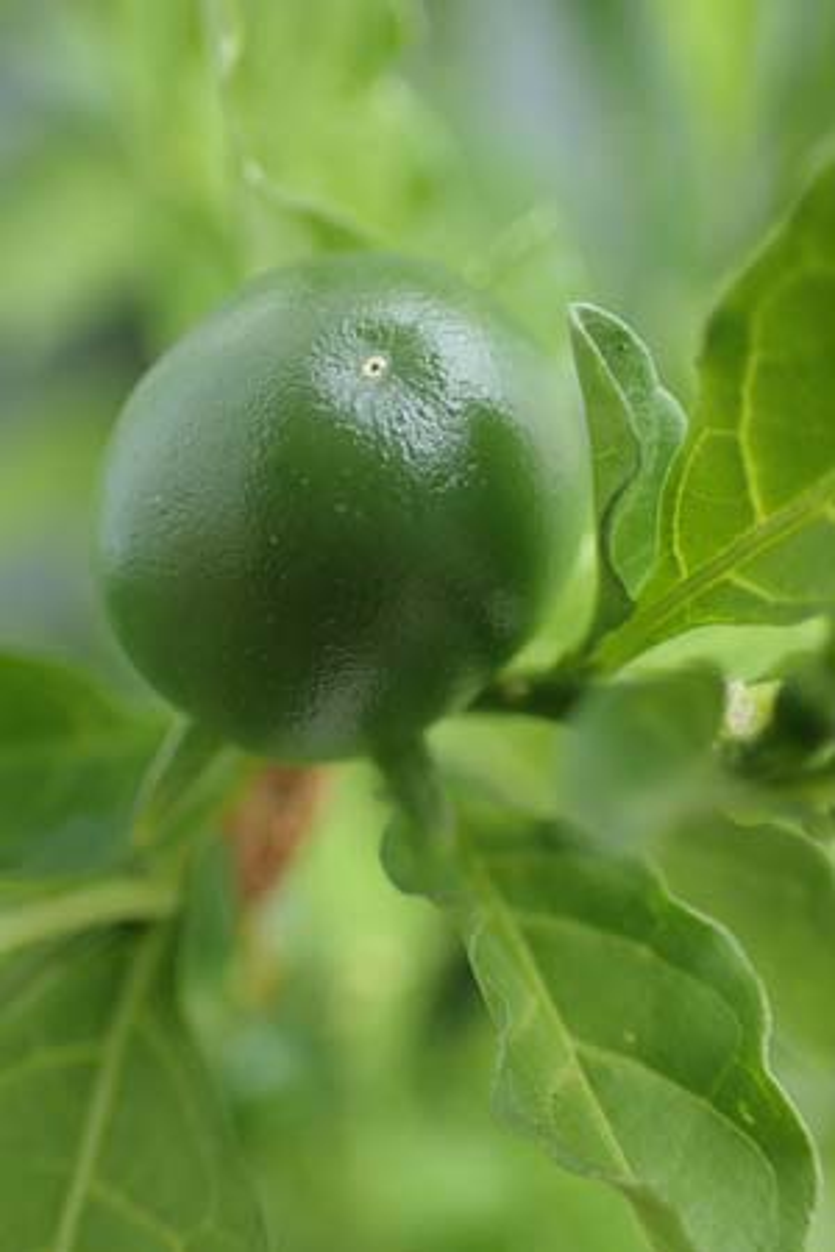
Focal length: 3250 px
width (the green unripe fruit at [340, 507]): 15 millimetres
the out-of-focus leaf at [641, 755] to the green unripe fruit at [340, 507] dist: 12 millimetres
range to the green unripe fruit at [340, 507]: 98 millimetres
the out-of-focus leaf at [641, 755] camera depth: 93 millimetres
